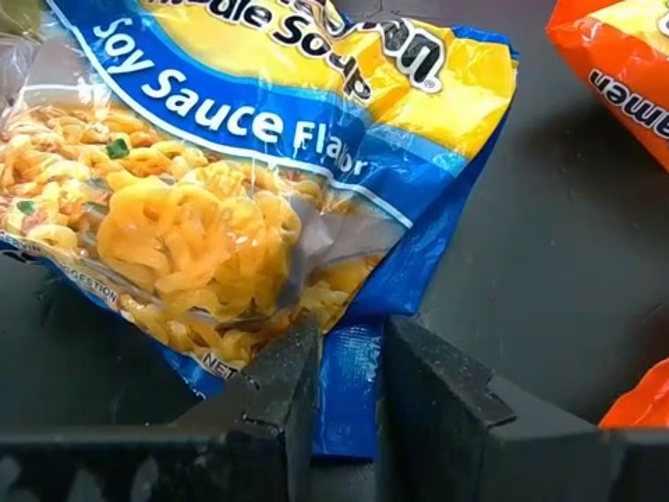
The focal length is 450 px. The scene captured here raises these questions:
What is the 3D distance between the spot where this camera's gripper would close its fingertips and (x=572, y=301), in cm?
5.8

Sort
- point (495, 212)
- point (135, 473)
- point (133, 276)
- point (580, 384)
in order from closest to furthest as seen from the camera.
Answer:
point (135, 473) < point (133, 276) < point (580, 384) < point (495, 212)

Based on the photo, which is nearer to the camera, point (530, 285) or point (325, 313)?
point (325, 313)

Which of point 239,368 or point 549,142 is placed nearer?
point 239,368

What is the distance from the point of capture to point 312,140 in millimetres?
90

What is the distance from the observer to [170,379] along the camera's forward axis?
0.105 m

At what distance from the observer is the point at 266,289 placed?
0.086 m

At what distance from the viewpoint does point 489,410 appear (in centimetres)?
6.3

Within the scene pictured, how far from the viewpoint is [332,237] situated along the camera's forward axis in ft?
0.313

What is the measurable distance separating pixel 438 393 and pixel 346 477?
1.58 inches

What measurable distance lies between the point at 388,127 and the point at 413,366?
53mm

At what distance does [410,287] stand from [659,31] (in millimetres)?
104

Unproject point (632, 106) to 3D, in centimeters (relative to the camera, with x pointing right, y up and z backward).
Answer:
(9.0, 4.4, -14.0)

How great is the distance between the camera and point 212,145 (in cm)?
8.7

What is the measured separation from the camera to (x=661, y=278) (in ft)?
0.407

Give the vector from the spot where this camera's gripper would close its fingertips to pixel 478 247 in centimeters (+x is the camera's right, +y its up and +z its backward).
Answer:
(3.5, 2.1, -1.7)

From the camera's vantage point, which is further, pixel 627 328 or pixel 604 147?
pixel 604 147

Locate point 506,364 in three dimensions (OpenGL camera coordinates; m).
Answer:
(0.041, -0.027, -0.110)

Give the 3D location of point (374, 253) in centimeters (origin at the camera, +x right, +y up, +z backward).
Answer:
(0.8, 0.0, -9.9)

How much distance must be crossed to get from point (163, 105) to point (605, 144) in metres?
0.136

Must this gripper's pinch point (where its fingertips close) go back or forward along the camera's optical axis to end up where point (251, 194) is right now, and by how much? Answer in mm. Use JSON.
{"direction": "back", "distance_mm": 25}

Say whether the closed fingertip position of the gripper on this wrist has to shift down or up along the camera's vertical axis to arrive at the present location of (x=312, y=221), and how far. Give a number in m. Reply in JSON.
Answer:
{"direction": "up", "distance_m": 0.026}

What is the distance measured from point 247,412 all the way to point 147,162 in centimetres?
5.2

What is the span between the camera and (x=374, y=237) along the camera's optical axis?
99 mm

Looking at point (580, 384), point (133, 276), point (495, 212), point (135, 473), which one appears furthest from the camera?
point (495, 212)

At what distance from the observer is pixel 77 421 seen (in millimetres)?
99

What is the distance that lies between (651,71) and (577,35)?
0.076 ft
